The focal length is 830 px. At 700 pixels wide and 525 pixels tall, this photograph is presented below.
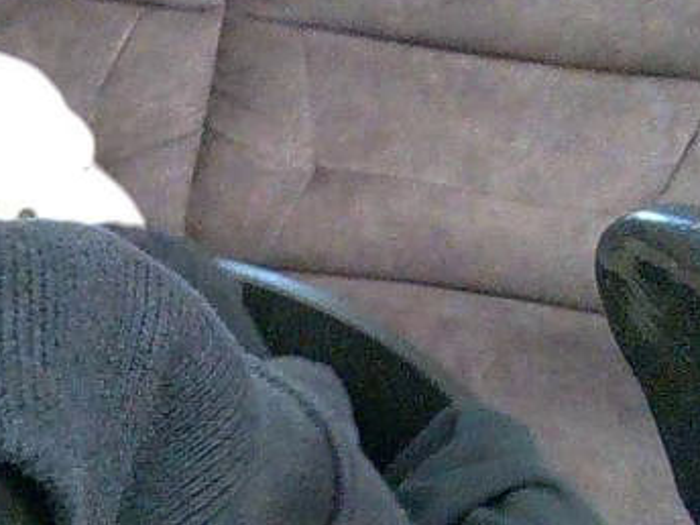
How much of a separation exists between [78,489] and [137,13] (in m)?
0.92

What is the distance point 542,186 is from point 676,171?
5.99 inches

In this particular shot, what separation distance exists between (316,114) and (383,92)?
79 millimetres

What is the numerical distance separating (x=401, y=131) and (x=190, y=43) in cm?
25.8

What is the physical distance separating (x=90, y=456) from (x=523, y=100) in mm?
936

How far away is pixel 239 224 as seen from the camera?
3.075ft

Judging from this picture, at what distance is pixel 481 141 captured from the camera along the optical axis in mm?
944

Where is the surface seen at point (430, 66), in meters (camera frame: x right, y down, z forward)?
(0.088, -0.221, 0.947)

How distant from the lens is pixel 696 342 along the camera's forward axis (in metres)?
0.09

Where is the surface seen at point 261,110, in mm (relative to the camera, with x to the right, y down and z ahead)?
(-101, -171, 927)

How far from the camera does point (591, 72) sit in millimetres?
977

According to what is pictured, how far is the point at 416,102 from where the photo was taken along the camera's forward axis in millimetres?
939

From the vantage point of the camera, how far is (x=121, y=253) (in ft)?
0.26

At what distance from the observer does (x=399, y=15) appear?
3.091 feet

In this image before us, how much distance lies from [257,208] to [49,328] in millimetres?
870

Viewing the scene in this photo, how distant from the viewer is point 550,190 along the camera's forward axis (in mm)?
953

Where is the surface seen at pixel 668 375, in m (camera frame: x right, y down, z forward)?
(0.034, 0.012, 0.094)

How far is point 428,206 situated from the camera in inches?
36.85
